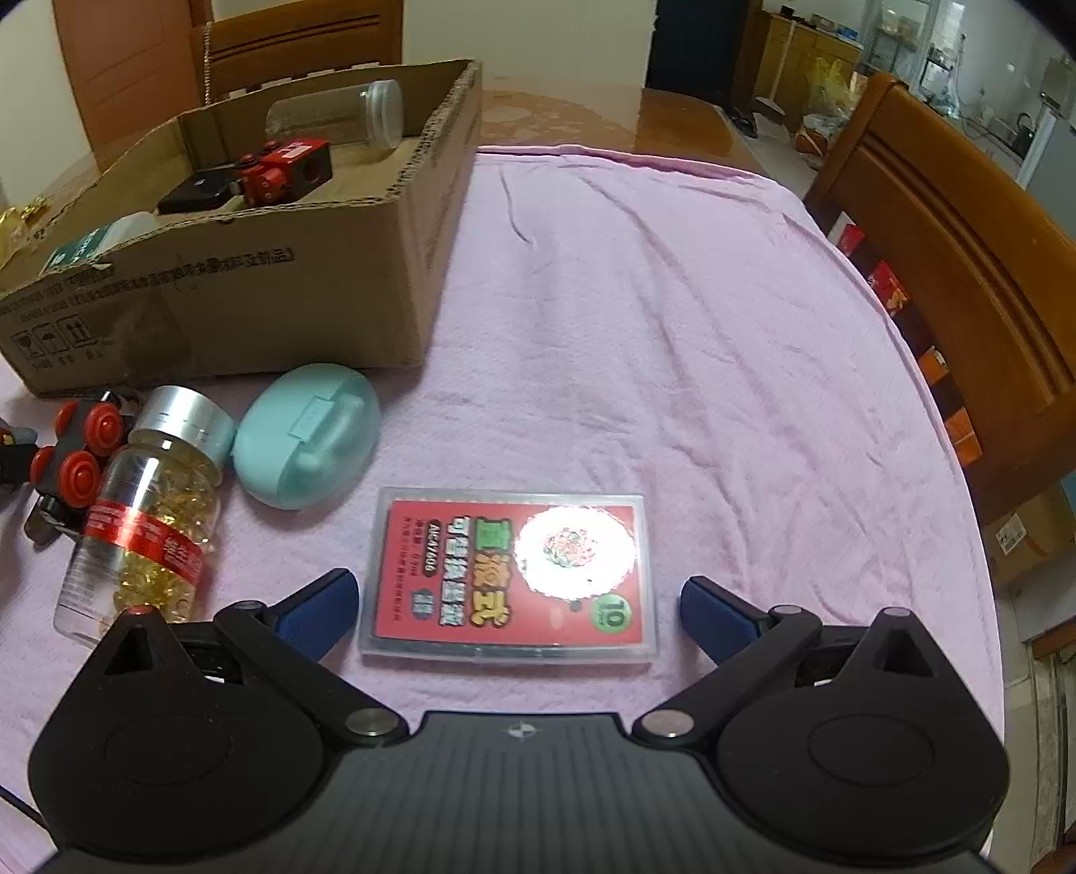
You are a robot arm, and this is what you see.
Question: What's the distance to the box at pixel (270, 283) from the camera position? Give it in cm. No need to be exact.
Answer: 15 centimeters

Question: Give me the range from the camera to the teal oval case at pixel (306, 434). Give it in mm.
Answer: 155 millimeters

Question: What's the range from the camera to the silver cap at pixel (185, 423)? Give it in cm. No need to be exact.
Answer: 14 centimeters

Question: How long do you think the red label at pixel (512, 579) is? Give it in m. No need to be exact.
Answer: 0.08 meters

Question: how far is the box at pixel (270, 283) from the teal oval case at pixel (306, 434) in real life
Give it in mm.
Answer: 54 millimeters

